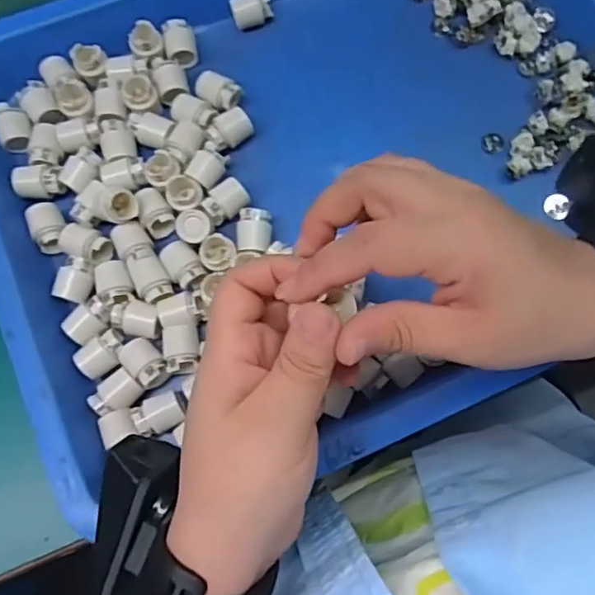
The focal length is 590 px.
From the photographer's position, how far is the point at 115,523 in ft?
0.879

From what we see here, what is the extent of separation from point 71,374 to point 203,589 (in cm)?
16.6

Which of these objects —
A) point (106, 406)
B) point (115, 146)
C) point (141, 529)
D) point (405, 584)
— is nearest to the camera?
point (405, 584)

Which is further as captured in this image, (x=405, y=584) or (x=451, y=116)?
(x=451, y=116)

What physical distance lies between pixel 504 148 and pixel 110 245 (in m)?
0.263

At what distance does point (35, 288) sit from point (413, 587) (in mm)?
266

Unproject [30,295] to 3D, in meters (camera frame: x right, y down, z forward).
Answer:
(-0.152, -0.001, 0.353)

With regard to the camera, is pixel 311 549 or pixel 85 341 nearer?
pixel 311 549

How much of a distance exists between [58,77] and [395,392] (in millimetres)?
299

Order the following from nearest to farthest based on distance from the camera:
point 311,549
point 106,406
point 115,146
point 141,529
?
point 141,529, point 311,549, point 106,406, point 115,146

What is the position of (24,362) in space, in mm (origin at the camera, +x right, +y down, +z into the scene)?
(-147, 36, 333)

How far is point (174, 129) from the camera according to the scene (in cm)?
38.5

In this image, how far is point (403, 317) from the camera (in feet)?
0.743

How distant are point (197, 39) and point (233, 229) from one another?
14.9cm

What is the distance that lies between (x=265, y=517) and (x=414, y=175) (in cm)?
14.3

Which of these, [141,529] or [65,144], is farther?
[65,144]

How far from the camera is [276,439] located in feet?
0.712

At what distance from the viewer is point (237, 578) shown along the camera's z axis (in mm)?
227

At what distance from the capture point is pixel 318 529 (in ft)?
1.042

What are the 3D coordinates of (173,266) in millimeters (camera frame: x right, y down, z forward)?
(-74, -19, 362)

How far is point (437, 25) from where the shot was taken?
1.367ft

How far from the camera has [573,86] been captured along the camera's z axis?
1.263 ft

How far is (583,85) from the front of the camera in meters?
0.388
